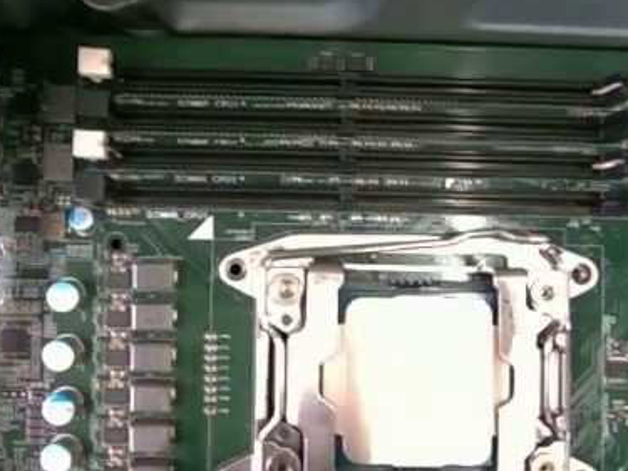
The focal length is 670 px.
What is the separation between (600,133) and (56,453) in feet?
0.544

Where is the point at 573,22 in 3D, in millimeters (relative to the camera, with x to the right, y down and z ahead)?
(67, -55, 180)

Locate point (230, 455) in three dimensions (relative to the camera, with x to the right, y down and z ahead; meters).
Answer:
(-0.022, 0.058, 0.173)

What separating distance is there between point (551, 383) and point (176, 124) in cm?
12.0

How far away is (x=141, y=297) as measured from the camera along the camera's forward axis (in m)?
0.169

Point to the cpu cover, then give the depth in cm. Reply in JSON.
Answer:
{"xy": [287, 384], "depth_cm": 17.2}

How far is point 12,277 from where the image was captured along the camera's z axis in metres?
0.168

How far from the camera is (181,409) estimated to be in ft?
0.566

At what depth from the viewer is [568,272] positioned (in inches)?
7.28

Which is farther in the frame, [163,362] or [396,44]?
[396,44]

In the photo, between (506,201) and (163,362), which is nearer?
(163,362)

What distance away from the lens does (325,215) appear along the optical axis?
0.180 m

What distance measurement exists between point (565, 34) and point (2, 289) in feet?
0.543

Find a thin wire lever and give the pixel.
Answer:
(416, 243)

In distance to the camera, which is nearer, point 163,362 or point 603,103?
point 163,362

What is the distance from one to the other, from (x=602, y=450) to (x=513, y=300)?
0.050 m

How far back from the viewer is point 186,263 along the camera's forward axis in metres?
0.175

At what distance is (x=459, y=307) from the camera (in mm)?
176

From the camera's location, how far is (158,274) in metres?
0.167
